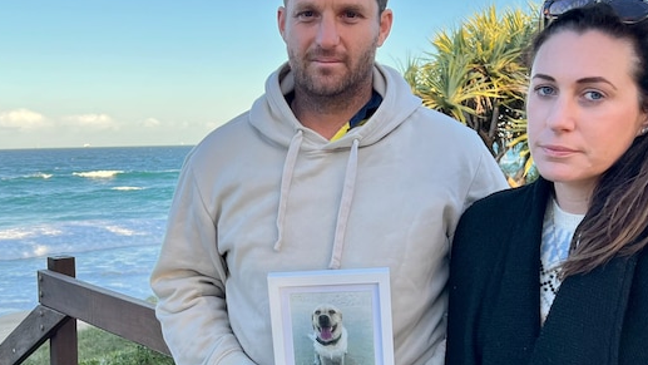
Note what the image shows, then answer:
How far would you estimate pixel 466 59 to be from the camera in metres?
5.66

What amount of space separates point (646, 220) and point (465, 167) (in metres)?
0.44

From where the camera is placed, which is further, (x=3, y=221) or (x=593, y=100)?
(x=3, y=221)

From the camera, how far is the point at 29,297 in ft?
52.8

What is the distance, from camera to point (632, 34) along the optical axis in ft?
3.83

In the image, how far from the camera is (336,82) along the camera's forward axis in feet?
4.88

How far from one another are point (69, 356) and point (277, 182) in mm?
1536

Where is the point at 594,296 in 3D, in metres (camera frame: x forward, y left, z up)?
(1.11, -0.41, -0.17)

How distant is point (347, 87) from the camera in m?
1.50

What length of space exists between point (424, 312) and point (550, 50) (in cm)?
56

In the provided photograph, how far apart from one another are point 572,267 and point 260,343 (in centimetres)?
66

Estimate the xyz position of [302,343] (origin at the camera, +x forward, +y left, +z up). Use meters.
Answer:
(1.35, 0.04, -0.30)

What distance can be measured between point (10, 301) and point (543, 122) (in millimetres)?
16393

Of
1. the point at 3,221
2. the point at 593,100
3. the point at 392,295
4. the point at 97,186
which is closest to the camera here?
the point at 593,100

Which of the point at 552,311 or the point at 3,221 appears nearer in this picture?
the point at 552,311

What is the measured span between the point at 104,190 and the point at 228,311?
39.6 m

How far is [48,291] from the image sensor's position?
2.63 meters

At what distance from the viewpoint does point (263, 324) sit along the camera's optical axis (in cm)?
148

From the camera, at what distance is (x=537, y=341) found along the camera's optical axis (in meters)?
1.17

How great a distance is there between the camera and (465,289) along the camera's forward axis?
1.33 meters

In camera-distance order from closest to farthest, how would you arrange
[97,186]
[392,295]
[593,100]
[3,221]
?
[593,100], [392,295], [3,221], [97,186]

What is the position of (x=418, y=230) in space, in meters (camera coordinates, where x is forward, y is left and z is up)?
(1.42, -0.18, -0.09)
